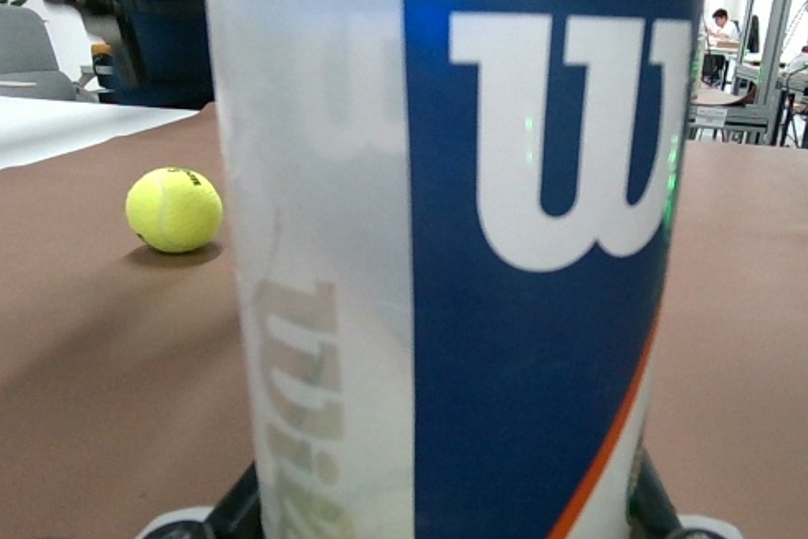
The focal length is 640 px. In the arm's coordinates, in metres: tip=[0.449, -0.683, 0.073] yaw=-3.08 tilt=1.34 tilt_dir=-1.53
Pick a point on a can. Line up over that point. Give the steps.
Can: at (453, 27)
Where the gripper would land: below the image
Gap right in the image ≈ 0.000 m
Gap up in the image ≈ -0.066 m, ignoring height (the point only appears above the landing spot because of the viewpoint)
Image right, in the arm's axes = (cos(yaw), sin(yaw)) = (cos(-3.08), sin(-3.08)) = (-0.998, -0.062)
Image up, in the arm's axes = (-sin(yaw), cos(yaw)) = (0.062, -0.998)
Move = gap right × image right + gap up × image up = 0.000 × (-0.998, -0.062) + (-0.066) × (0.062, -0.998) = (-0.004, 0.066) m
Target = tip + move = (0.449, -0.683) + (-0.004, 0.066) = (0.445, -0.617) m
Length of the move = √((-0.004)² + 0.066²) = 0.066 m
Lined up to begin with (within 0.02 m)? 0.066 ≥ 0.02, so no
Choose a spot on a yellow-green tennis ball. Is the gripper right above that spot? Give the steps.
Yellow-green tennis ball: at (174, 209)
Where the gripper would land: below the image
Gap right in the image ≈ -0.229 m
Gap up in the image ≈ 0.328 m
Image right, in the arm's axes = (cos(yaw), sin(yaw)) = (cos(-3.08), sin(-3.08)) = (-0.998, -0.062)
Image up, in the arm's axes = (-sin(yaw), cos(yaw)) = (0.062, -0.998)
Move = gap right × image right + gap up × image up = -0.229 × (-0.998, -0.062) + 0.328 × (0.062, -0.998) = (0.249, -0.313) m
Target = tip + move = (0.449, -0.683) + (0.249, -0.313) = (0.698, -0.996) m
Length of the move = √(0.249² + (-0.313)²) = 0.400 m
Lined up (within 0.02 m)? 0.400 ≥ 0.02, so no
